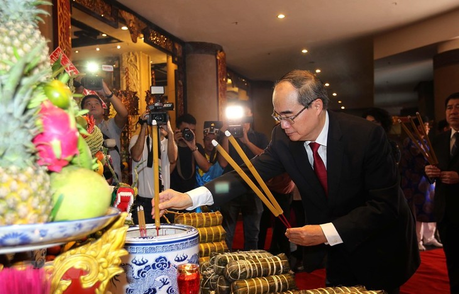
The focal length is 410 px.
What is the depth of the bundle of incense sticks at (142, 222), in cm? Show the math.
Edge pixels: (140, 205), (143, 236)
Actual size ≈ 7.3 cm
Apparent size = sqrt((143 - 140)^2 + (236 - 205)^2) = 31 px
Distance from the camera = focal length * actual size / apparent size = 410 * 7.3 / 31 = 96.5 cm
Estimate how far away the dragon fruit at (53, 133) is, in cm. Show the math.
Edge pixels: (51, 102), (51, 171)
Actual size ≈ 8.5 cm
Apparent size = 171 - 102 = 69 px
Distance from the camera = focal length * actual size / apparent size = 410 * 8.5 / 69 = 50.5 cm
